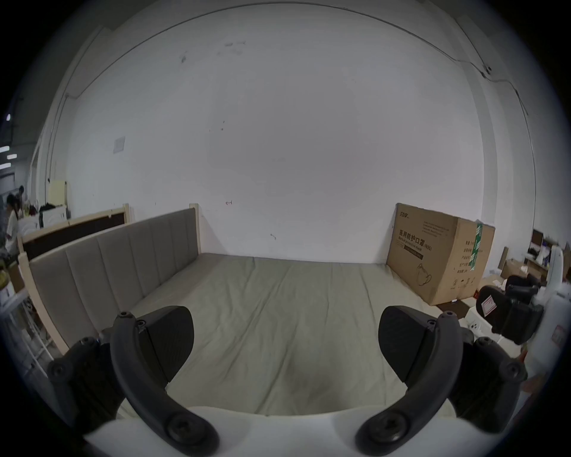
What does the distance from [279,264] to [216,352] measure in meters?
0.759

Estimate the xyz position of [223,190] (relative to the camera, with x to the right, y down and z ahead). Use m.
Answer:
(-0.442, -0.275, 1.140)

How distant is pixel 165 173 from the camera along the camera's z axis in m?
1.115

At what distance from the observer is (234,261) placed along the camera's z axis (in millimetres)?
1114

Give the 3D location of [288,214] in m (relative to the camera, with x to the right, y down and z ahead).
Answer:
(0.018, -0.103, 1.165)

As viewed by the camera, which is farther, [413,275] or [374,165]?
[374,165]

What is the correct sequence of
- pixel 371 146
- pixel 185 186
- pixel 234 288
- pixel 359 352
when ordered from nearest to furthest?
pixel 359 352 < pixel 234 288 < pixel 371 146 < pixel 185 186

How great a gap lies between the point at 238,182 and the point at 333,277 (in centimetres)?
89.0

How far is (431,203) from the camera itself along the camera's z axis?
1.067 meters

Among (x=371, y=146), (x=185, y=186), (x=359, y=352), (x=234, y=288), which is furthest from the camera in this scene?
(x=185, y=186)

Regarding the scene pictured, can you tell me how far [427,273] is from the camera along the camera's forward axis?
71.8cm

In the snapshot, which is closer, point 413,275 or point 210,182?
point 413,275

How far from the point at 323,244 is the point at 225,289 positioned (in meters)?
0.735

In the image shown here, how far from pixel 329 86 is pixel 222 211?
1232 mm

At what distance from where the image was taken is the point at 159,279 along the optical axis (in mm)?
723

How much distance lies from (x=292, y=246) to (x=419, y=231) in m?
0.873

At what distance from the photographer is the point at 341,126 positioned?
0.999 meters

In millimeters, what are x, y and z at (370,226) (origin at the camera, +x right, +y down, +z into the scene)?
(628, -18, 1162)

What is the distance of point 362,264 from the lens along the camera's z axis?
3.874 ft

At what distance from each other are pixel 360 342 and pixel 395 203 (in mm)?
1041

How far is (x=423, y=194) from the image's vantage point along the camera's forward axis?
106.1cm

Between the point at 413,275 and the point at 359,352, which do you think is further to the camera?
the point at 413,275

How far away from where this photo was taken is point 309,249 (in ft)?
3.980
